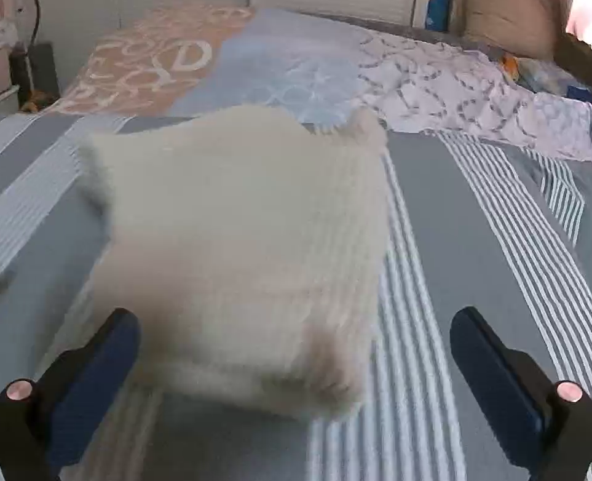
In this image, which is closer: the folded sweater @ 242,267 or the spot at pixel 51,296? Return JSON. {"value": "folded sweater @ 242,267"}
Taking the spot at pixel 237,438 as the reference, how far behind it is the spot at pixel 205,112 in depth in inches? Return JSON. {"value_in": 28.0}
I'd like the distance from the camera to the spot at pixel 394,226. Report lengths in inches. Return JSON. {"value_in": 13.2}
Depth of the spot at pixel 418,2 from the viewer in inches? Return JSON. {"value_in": 74.0}
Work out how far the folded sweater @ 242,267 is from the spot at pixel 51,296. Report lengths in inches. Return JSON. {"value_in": 6.5}
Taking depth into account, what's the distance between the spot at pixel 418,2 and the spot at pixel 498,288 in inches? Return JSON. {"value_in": 88.5}
